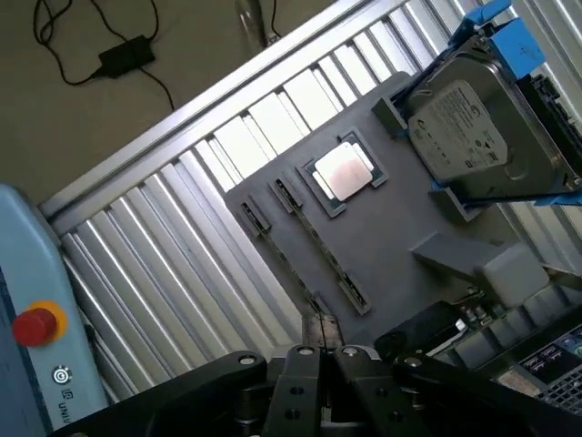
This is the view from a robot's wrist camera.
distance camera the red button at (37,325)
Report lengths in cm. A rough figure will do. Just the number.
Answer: 28
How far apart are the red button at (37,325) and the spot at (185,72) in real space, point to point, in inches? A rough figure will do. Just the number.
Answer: 41
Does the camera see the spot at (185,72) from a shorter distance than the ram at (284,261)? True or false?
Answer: false
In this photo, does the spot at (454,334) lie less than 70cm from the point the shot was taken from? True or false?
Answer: true
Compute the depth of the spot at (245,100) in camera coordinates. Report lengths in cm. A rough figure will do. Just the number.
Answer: 34
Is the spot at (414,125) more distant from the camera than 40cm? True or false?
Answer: false
